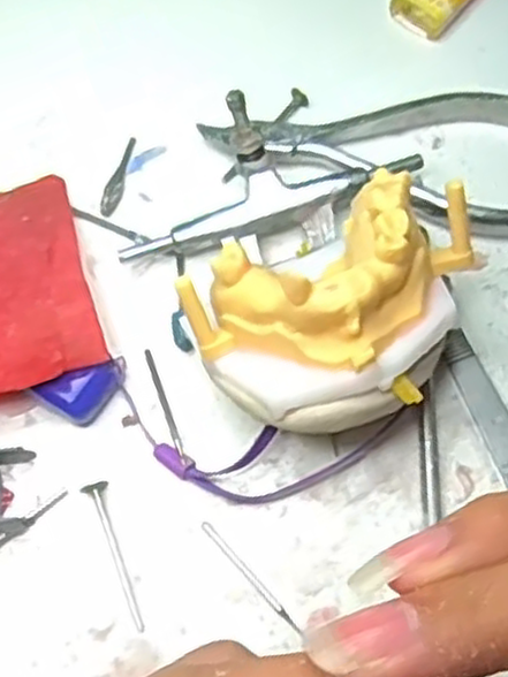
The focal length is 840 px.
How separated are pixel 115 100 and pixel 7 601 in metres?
0.179

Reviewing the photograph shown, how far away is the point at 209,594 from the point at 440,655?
13.4cm

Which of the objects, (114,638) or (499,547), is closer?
(499,547)

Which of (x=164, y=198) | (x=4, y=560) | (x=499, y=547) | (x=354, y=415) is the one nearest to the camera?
(x=499, y=547)

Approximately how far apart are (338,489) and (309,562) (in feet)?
0.079

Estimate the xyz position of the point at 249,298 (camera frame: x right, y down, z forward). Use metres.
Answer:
(-0.001, -0.010, 0.225)

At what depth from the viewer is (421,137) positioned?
0.308 m

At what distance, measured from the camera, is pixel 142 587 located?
243 millimetres

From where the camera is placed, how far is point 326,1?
33.2cm

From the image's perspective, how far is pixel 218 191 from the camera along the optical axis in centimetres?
29.9

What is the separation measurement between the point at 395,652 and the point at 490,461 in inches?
5.84

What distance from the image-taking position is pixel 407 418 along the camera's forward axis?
0.258m

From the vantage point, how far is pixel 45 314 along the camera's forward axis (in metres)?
0.261

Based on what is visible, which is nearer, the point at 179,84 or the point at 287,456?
the point at 287,456

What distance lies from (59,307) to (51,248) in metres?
0.023

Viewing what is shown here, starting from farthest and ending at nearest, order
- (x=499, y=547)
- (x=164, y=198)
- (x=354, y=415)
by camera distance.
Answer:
(x=164, y=198) → (x=354, y=415) → (x=499, y=547)

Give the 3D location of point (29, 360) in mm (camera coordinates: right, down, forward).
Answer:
(-65, 7, 254)

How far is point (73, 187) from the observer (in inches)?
11.82

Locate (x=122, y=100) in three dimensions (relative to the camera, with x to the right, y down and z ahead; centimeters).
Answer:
(-4.7, -8.5, 32.0)

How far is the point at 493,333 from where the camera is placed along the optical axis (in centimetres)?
27.4

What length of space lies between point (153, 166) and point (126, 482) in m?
0.115

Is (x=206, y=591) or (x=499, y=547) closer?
(x=499, y=547)

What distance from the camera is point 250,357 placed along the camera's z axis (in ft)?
0.754
